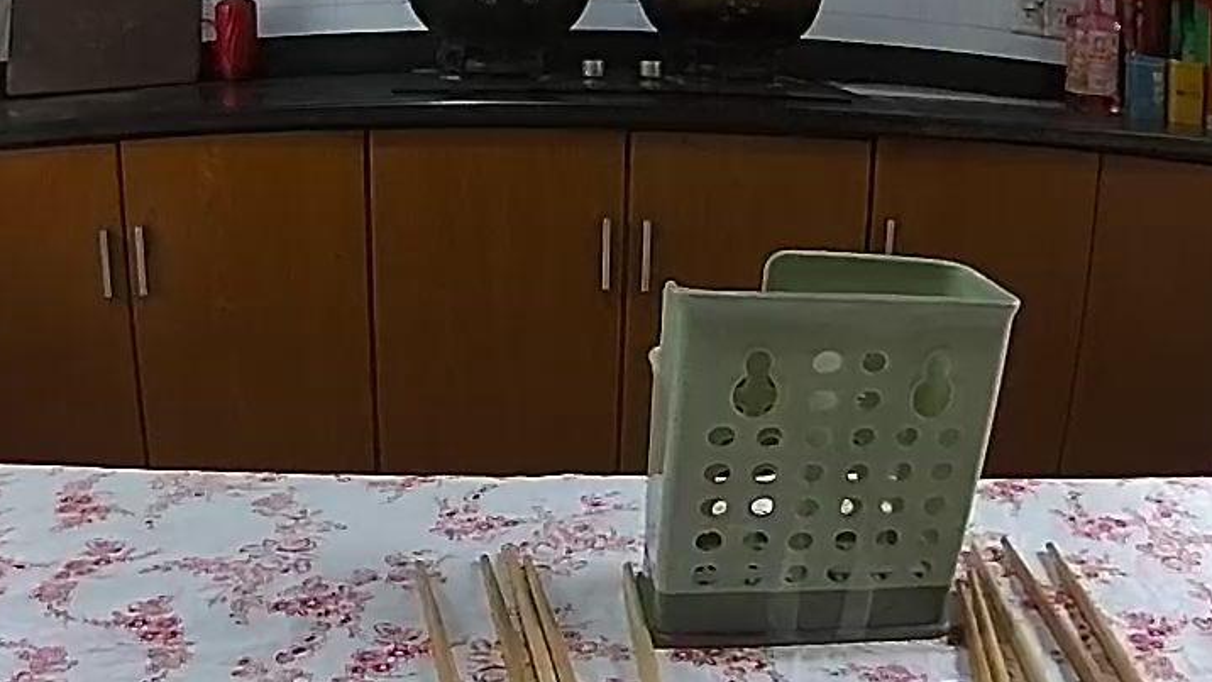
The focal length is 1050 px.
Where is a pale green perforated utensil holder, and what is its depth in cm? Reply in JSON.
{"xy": [825, 408], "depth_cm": 35.4}
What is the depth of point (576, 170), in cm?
146.6
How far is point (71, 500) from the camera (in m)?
0.502
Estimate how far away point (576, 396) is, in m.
1.580
